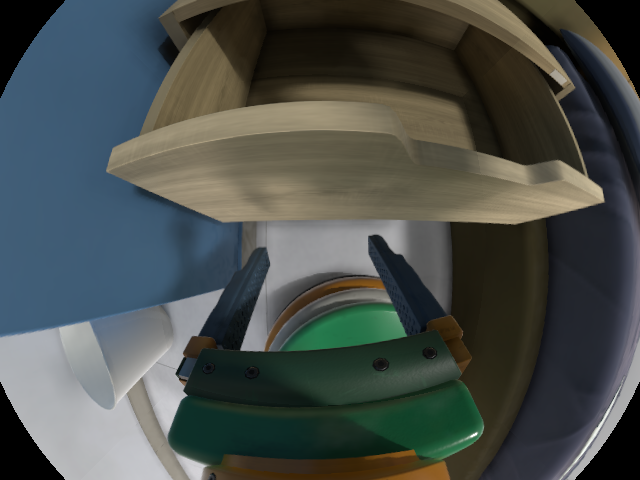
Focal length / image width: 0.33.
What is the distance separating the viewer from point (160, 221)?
18.1 centimetres

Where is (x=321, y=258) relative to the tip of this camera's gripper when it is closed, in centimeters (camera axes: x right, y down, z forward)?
(0.5, 3.7, 34.4)

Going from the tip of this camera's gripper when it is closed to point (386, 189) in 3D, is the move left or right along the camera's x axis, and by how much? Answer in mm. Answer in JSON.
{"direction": "right", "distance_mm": 47}

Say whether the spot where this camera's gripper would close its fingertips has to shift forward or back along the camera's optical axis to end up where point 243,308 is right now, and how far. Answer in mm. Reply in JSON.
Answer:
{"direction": "back", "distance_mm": 64}

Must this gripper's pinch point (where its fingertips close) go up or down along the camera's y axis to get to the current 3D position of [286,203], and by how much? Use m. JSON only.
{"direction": "up", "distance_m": 0.039}

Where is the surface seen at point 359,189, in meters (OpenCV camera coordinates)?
(0.027, -0.034, 0.137)

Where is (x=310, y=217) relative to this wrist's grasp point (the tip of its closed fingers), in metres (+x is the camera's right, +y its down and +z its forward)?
(-0.009, -0.033, 0.062)

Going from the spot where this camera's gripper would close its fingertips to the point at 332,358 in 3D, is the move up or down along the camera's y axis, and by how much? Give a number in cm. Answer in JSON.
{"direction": "down", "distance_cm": 2.6}

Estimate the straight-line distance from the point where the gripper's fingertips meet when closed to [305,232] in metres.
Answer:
0.353

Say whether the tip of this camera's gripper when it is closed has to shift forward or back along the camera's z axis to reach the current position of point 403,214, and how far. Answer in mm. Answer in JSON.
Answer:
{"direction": "forward", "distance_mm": 43}

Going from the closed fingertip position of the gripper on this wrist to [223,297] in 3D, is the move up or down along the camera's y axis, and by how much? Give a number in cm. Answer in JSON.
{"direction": "down", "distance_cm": 2.3}

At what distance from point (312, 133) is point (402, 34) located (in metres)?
0.460

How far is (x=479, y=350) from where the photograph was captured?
325mm

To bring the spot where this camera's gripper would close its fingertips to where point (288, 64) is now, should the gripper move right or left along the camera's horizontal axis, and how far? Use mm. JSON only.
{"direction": "left", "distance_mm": 49}

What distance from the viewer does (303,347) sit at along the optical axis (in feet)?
0.983

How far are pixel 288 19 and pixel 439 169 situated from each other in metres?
0.430

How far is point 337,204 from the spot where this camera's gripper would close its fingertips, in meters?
0.043

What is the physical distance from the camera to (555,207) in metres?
0.127

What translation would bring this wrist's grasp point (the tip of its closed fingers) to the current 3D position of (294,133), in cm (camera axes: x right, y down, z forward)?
(-0.8, -4.8, -9.6)

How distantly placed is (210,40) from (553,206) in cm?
39.5
